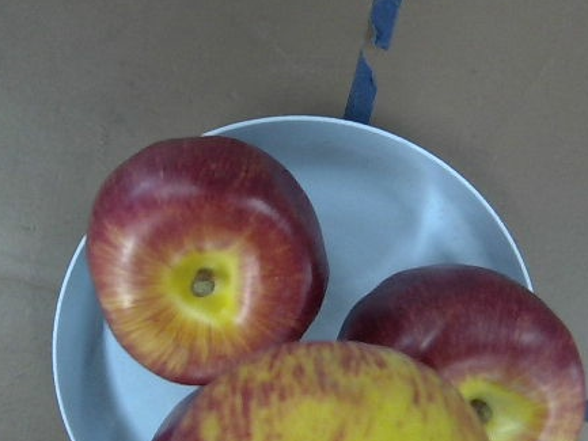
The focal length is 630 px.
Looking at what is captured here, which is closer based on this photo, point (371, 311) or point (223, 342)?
point (223, 342)

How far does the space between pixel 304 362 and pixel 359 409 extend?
0.015 meters

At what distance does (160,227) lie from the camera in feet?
0.566

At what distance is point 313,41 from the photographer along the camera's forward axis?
0.235 m

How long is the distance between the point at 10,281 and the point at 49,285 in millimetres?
16

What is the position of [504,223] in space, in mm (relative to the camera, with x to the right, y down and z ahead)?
(82, 1, 246)

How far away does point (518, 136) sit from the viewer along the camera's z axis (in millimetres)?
242

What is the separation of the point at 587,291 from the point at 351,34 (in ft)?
0.449

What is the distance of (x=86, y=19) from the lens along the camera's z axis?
0.233m

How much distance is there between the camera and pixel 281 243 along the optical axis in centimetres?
17.6

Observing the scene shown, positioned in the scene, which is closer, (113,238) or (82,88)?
(113,238)

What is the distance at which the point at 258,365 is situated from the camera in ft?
0.402

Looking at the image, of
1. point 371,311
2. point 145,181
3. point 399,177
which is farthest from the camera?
point 399,177

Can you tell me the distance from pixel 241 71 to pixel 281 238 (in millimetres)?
87

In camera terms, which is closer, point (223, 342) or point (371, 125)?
point (223, 342)

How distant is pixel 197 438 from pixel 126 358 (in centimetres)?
14.3

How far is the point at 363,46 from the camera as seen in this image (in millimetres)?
236

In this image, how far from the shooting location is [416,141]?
241 mm

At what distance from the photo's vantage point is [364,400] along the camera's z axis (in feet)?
0.360

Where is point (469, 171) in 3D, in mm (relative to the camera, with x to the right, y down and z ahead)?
(67, -19, 243)

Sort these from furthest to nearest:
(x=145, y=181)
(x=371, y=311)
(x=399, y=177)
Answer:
(x=399, y=177) → (x=371, y=311) → (x=145, y=181)

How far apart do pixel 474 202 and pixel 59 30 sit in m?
0.165

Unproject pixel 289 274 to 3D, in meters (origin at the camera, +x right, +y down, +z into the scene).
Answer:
(-0.001, 0.015, 0.178)
